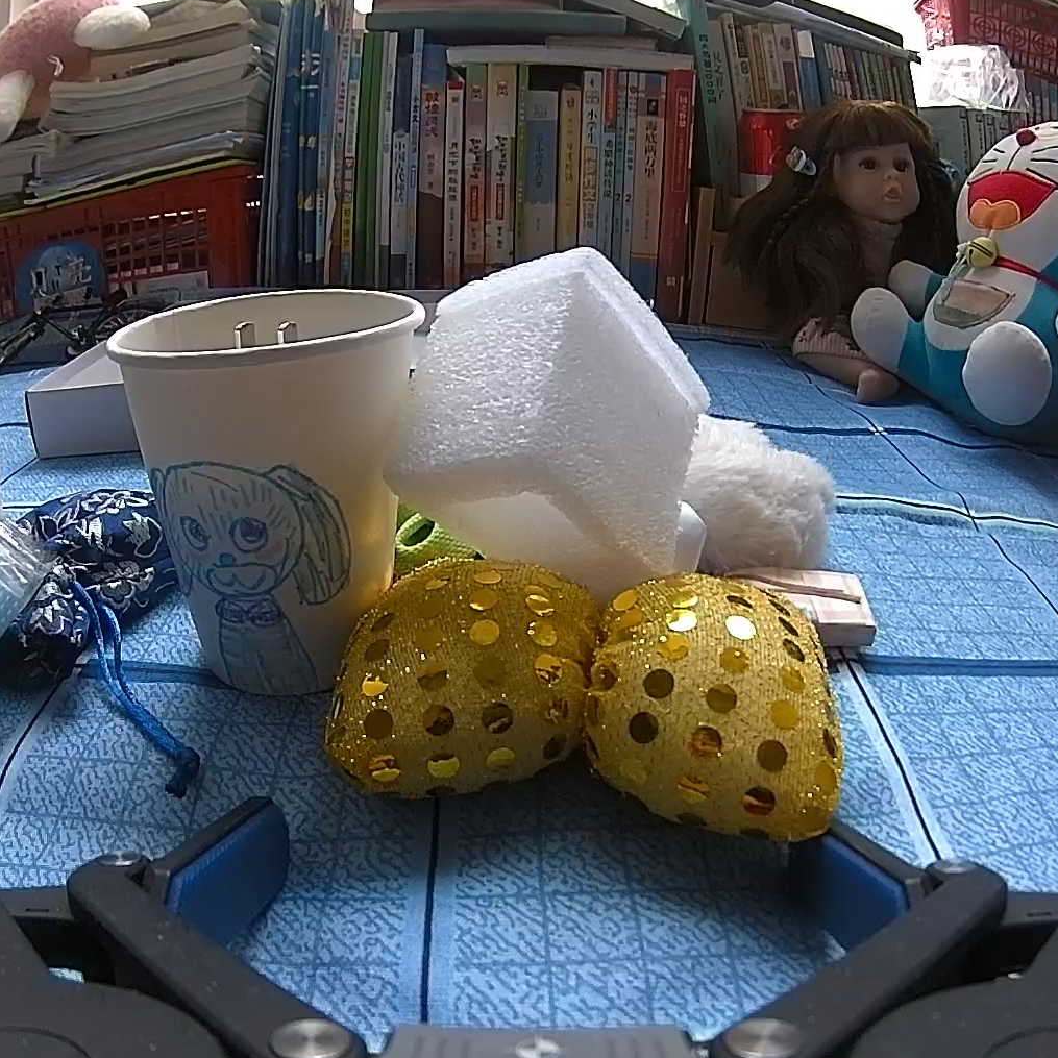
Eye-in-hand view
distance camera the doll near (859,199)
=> 0.483 meters
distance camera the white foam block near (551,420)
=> 0.148 meters
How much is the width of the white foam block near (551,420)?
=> 0.067 meters
